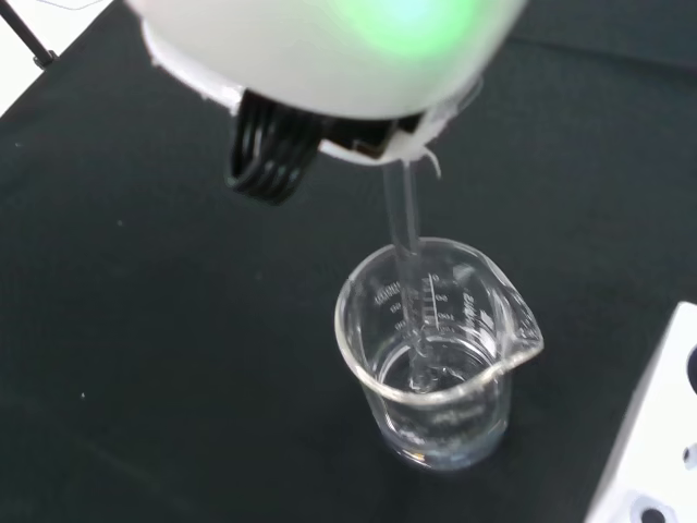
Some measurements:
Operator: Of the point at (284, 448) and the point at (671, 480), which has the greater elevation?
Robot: point at (671, 480)
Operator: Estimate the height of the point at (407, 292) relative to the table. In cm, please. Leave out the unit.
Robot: 6.6
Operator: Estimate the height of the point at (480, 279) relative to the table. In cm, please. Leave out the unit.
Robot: 8.5
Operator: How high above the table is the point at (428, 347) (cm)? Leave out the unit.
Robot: 2.0
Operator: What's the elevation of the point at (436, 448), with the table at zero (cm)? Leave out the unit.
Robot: 3.9
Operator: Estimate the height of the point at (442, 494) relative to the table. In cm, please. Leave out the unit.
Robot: 0.0
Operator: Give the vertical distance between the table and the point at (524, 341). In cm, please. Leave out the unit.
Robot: 9.0
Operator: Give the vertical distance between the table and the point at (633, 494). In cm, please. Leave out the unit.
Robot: 7.9
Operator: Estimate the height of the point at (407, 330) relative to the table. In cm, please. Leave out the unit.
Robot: 3.6
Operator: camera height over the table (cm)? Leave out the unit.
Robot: 31.5
